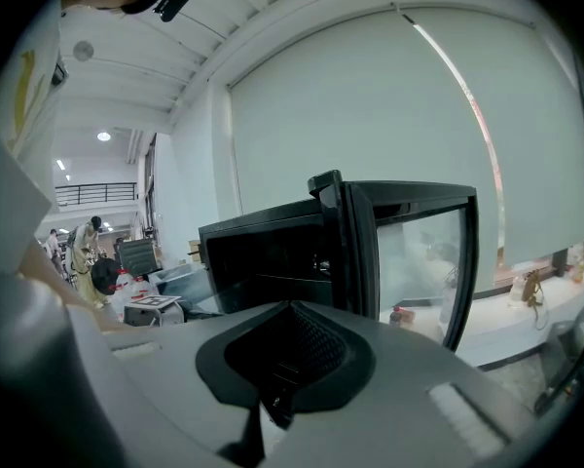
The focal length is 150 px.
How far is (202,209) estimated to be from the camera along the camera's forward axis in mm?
1134

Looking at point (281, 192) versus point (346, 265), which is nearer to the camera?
point (346, 265)

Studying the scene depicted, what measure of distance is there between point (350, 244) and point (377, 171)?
2.409 ft

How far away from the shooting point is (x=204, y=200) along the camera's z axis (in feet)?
3.620

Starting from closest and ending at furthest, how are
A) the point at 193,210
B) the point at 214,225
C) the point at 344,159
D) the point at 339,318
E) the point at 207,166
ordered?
the point at 339,318 → the point at 214,225 → the point at 344,159 → the point at 207,166 → the point at 193,210

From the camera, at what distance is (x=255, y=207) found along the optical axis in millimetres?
1069

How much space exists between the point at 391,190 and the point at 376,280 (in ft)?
0.242

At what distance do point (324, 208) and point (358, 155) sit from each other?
738mm

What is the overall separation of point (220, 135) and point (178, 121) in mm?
1132

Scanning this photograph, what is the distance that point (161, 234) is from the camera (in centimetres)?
198.3

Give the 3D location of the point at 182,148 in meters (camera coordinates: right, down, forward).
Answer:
(-1.228, -0.945, 1.286)

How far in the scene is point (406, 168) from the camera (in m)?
0.564

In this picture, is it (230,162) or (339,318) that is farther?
(230,162)

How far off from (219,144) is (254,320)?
134.1 cm

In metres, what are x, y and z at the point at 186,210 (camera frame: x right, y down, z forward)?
(-1.092, -0.243, 1.328)

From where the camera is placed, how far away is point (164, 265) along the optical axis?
1881mm

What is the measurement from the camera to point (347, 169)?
0.711 metres

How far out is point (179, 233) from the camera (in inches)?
59.52

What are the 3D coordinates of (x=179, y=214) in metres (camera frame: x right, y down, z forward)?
(-1.285, -0.213, 1.445)

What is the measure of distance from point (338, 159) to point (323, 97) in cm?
41.8

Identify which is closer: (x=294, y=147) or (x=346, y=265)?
(x=346, y=265)

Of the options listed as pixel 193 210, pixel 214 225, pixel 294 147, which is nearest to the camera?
pixel 214 225

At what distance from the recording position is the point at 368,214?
0.098 meters
